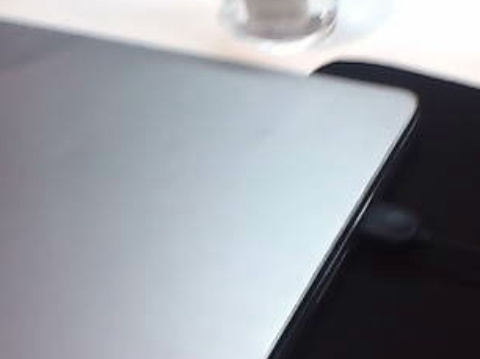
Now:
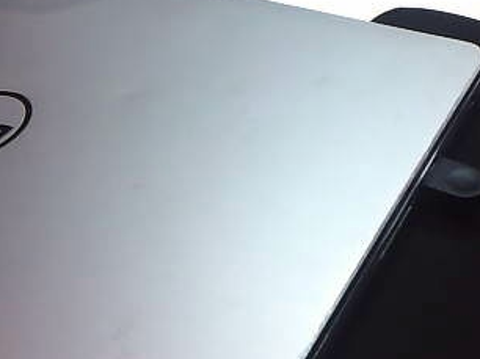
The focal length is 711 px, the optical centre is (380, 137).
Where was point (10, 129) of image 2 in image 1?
out of view
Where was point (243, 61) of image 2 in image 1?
[185, 116]
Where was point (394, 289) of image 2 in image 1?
[331, 332]
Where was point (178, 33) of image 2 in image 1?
[121, 90]
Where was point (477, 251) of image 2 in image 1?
[411, 292]
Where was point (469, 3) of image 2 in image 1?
[407, 54]
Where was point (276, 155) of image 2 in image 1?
[216, 207]
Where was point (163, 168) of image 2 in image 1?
[104, 223]
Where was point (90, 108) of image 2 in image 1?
[31, 167]
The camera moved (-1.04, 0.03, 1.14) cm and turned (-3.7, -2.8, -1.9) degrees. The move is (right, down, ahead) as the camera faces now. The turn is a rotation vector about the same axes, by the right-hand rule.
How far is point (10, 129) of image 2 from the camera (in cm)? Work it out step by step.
In image 1: out of view, so can't triangulate
Estimated depth ≈ 26.3 cm
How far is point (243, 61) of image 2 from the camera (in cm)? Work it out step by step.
In image 1: (185, 116)
Lens distortion: small
Without the rotation = (185, 116) rotated by (3.7, 2.8, 1.9) degrees = (223, 65)
Shift in x = 223 - 243 = -20 px
Pixels from centre = 223 - 380 = -157 px
Depth = (focal length * move right - pixels from centre * move ahead) / shift = (711 * (-1.04) - (-157) * 1.14) / (-20) = (-739.44 - (-178.98)) / (-20) = -560.46 / (-20) = 28.0 cm
